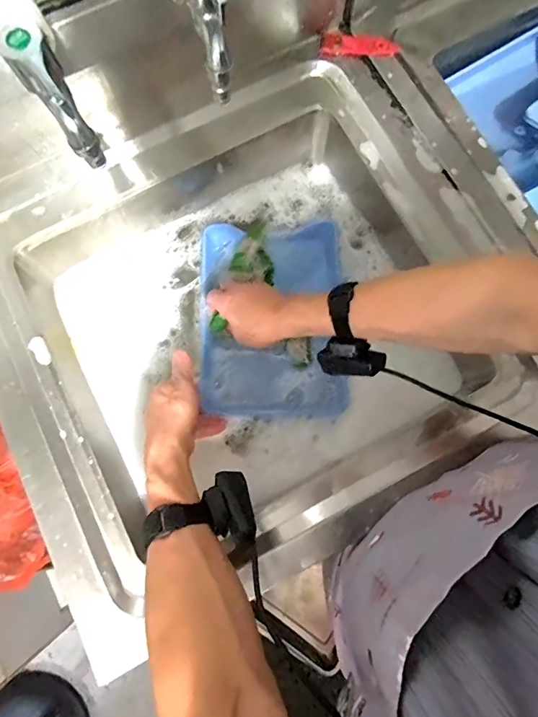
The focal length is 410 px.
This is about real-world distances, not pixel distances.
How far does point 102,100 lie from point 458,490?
58.7 cm

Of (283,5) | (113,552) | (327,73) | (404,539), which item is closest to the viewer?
(404,539)

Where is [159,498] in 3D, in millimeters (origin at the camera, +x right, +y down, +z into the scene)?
(-100, 127, 376)

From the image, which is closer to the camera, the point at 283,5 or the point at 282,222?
the point at 283,5

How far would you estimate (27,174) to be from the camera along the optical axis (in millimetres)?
514

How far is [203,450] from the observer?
21.43 inches

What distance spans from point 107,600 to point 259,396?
0.292 m

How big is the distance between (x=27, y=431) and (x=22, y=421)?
1.3 centimetres

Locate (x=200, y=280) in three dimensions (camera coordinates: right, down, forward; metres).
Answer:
(-0.101, -0.116, 0.610)

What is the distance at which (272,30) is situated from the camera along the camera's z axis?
0.509 metres

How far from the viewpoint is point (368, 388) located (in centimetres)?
53.9

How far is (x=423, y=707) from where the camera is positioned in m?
0.199

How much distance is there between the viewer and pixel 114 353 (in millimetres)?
589

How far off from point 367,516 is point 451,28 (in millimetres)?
677

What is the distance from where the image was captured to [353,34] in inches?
21.50

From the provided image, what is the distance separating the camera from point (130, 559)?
0.435 meters

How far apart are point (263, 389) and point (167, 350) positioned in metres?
0.148

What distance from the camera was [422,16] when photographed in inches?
22.43

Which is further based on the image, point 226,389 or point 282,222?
point 282,222

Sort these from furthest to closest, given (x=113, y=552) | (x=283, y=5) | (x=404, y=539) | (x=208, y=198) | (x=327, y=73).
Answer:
(x=208, y=198), (x=327, y=73), (x=283, y=5), (x=113, y=552), (x=404, y=539)

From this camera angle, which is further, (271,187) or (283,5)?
(271,187)

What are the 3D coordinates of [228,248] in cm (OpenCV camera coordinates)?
(-6.0, -16.5, 62.0)

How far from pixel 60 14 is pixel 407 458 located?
592 millimetres
